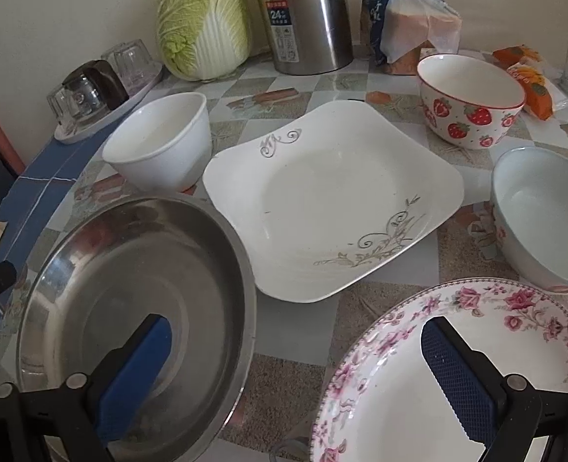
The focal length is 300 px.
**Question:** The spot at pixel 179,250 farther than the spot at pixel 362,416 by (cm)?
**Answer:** That's about 10.3 centimetres.

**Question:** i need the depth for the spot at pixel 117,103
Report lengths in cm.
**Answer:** Maybe 44.0 centimetres.

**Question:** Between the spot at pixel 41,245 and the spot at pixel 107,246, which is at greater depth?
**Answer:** My answer is the spot at pixel 41,245.

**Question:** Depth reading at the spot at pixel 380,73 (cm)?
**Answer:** Its depth is about 35.6 centimetres.

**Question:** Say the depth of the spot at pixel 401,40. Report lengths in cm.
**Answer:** The depth is 29.0 centimetres.

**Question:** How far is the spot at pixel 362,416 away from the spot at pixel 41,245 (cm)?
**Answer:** Straight line: 39.0 centimetres.

